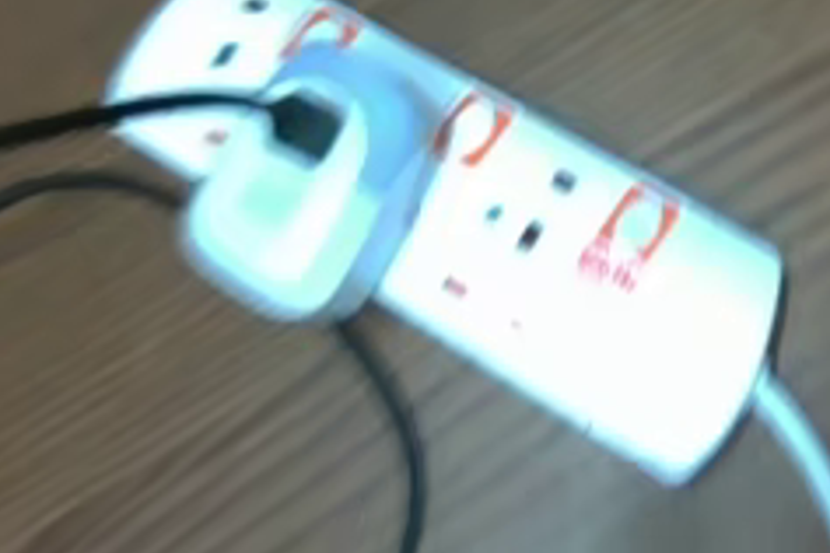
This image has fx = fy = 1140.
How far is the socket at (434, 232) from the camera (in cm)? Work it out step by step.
Actual span ~ 6.7 cm
Opposite edges: (389, 306), (517, 101)
Span in pixels = sqrt((517 - 389)**2 + (306 - 101)**2) = 242 px
Depth = focal length * actual span / span in pixels = 1140 * 6.7 / 242 = 31.6 cm
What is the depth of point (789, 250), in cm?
31.8
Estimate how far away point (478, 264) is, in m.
0.311
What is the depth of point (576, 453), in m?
0.326
